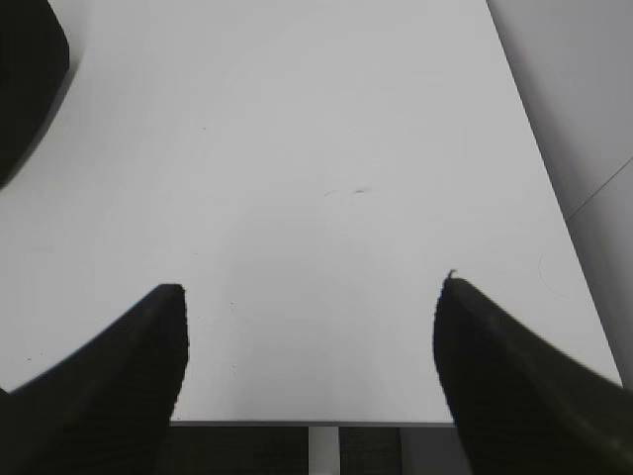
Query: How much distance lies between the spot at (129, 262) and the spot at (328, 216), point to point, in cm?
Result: 14.3 cm.
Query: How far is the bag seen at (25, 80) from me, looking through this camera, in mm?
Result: 338 mm.
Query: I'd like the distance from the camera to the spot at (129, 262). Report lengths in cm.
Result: 32.6 cm.
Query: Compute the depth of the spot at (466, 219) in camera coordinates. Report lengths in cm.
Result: 37.6 cm.
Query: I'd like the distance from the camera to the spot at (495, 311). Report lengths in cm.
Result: 10.1 cm.
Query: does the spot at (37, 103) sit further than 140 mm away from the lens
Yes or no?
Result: Yes.
